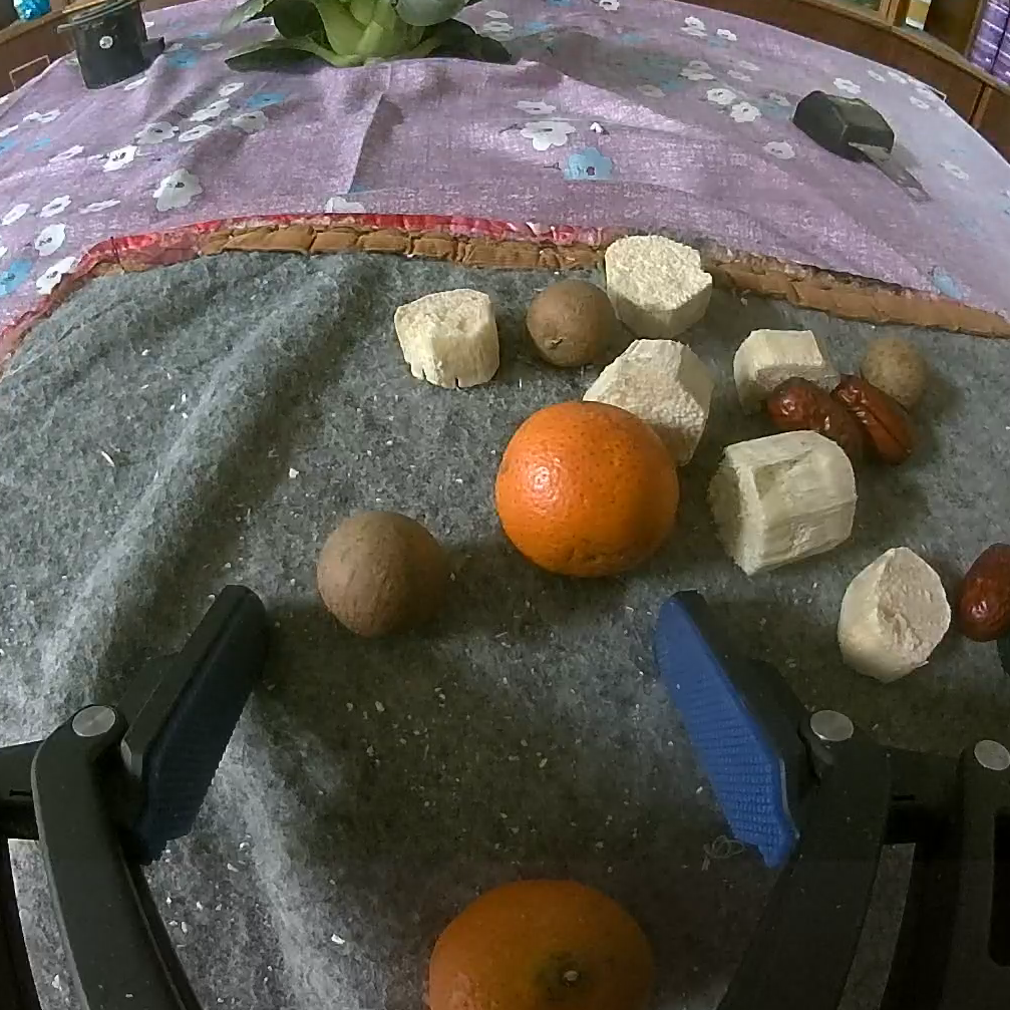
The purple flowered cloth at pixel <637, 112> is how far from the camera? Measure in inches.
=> 9.6 in.
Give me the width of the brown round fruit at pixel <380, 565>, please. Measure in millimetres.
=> 23 mm.
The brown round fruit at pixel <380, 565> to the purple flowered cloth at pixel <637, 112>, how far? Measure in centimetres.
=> 24.3 cm.
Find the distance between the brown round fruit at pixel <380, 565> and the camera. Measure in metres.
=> 0.101 m.
